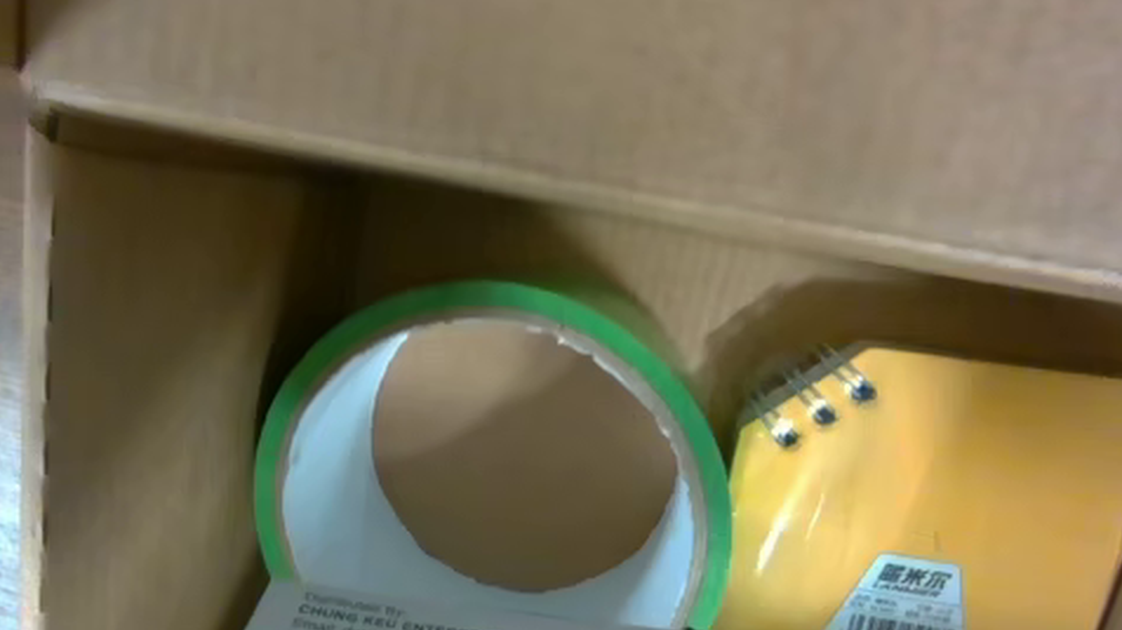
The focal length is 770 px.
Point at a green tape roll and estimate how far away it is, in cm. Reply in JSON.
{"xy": [332, 539], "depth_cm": 16.4}
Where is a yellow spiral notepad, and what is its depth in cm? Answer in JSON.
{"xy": [935, 511], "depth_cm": 15.7}
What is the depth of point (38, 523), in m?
0.10
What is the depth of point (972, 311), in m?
0.16
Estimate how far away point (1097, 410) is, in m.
0.15
